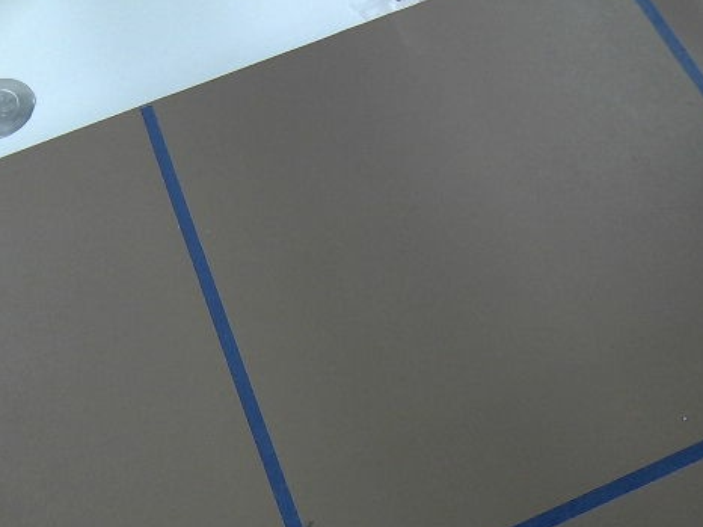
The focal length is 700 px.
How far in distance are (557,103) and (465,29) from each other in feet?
0.325

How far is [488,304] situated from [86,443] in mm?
287

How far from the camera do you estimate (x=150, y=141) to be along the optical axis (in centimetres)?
55.8

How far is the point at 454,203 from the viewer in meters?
0.515

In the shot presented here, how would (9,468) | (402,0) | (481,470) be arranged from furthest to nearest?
(402,0)
(9,468)
(481,470)

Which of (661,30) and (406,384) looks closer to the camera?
(406,384)

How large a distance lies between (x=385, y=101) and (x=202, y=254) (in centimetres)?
18.4

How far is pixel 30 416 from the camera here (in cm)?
48.1

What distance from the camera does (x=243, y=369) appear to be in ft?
1.577

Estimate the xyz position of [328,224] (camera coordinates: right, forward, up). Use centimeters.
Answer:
(-1.7, 51.7, 2.9)

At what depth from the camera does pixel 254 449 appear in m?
0.458

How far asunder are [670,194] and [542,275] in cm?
11.5

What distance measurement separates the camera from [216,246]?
20.40 inches

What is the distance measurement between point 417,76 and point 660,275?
239 mm

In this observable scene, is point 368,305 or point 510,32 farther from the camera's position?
point 510,32

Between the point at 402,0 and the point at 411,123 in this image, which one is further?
the point at 402,0

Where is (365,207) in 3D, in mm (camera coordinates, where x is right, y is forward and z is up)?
(11, 520, 41)

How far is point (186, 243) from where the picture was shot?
521 millimetres

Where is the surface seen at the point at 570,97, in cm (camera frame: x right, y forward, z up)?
(16.9, 54.0, 12.8)

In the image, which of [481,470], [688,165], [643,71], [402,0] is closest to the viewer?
[481,470]

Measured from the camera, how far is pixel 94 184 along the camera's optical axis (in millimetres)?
547

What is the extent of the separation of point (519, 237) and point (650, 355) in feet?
0.395

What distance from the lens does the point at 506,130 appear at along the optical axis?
1.753 ft
